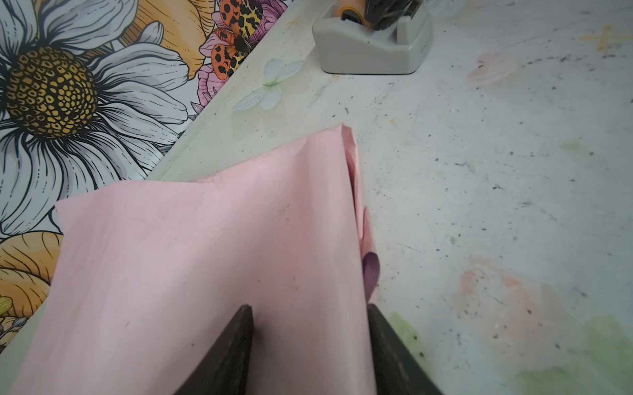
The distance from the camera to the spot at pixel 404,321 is 138 millimetres.
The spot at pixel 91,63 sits 284 millimetres from the camera.
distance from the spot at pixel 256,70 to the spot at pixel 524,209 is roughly 368 millimetres
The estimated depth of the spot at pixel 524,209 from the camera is 140 millimetres.
